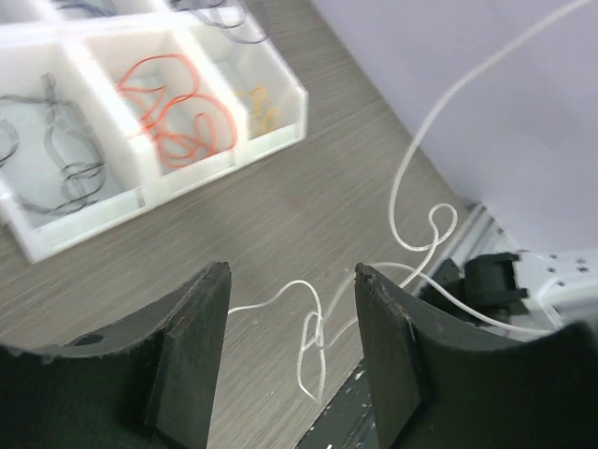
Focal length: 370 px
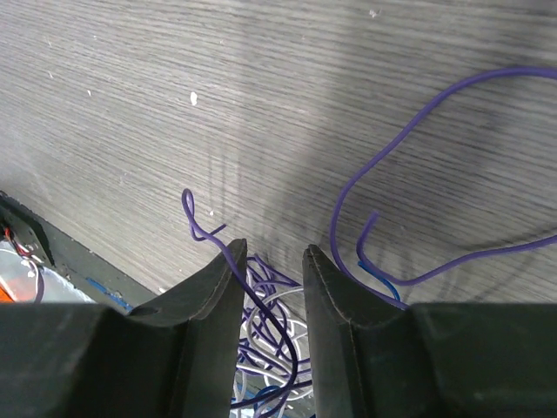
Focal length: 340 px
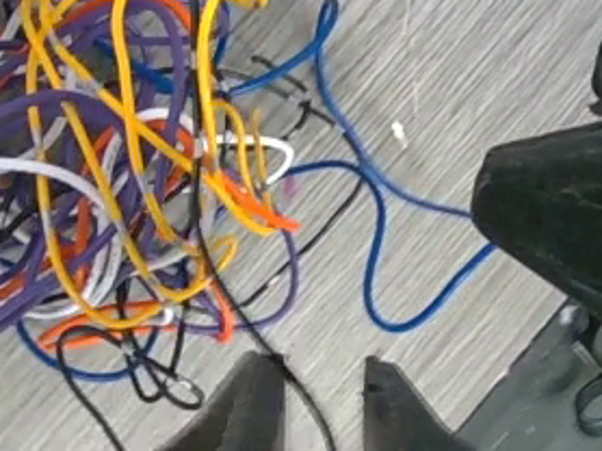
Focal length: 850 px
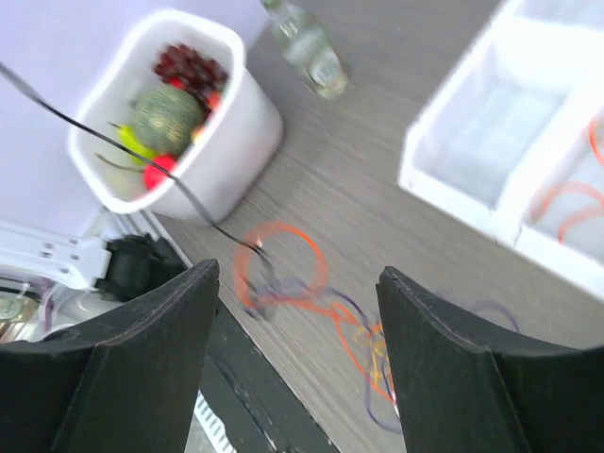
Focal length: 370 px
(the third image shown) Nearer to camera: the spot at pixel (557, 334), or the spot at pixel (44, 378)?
the spot at pixel (44, 378)
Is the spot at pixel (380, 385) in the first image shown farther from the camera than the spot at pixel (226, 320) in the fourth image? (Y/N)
N
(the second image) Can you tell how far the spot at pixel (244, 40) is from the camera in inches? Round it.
5 inches
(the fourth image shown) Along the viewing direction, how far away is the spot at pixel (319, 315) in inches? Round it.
18 inches
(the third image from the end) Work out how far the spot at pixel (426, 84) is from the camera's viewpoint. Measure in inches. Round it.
4 inches
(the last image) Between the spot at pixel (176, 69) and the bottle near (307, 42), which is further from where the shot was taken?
the spot at pixel (176, 69)
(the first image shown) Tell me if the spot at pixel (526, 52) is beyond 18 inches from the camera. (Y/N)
Y
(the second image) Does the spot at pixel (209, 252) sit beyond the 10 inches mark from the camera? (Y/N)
N
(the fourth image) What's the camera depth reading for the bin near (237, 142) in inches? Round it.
19 inches
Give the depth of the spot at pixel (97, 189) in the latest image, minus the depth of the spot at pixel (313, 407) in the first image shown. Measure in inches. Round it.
4 inches
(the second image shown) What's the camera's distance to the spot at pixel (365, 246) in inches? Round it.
5 inches
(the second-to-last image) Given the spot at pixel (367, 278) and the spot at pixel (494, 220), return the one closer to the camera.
the spot at pixel (494, 220)
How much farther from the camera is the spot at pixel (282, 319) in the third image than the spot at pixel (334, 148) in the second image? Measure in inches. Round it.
5 inches
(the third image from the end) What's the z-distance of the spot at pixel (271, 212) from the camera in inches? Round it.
6 inches
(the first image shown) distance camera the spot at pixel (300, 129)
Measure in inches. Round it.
20 inches
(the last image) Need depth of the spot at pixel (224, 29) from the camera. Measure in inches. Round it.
19 inches
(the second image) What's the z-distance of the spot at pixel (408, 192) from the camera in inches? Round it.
5 inches
